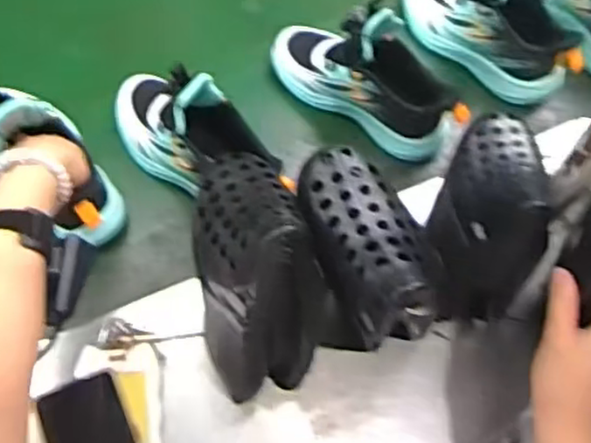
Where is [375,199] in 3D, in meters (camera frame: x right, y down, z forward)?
(0.052, -0.014, 0.458)

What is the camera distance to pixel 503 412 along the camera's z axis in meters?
0.621

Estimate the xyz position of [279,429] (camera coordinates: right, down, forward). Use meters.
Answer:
(-0.014, 0.179, 0.594)

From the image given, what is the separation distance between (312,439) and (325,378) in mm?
52

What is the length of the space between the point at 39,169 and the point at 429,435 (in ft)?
1.283

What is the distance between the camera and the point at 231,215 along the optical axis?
0.464 metres

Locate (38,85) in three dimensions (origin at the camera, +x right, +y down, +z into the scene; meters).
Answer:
(-0.374, -0.199, 0.978)

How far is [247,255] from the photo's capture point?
0.431 metres

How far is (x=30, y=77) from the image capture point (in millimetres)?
974

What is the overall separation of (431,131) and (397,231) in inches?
11.72

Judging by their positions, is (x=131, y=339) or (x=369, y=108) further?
(x=369, y=108)

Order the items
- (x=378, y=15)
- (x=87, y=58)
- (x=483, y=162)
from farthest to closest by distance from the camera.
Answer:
(x=87, y=58) > (x=378, y=15) > (x=483, y=162)

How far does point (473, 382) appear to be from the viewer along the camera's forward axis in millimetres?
633

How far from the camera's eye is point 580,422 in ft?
1.604

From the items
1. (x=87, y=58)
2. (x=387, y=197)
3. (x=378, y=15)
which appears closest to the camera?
(x=387, y=197)

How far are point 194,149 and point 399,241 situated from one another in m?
0.252

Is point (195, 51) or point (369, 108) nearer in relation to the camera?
point (369, 108)

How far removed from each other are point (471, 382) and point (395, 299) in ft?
0.858

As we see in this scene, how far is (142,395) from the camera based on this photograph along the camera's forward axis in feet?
1.905

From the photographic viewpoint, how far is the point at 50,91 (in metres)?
0.989

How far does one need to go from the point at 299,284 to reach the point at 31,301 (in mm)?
182

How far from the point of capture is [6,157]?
1.735ft

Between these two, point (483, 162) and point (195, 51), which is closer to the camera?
point (483, 162)
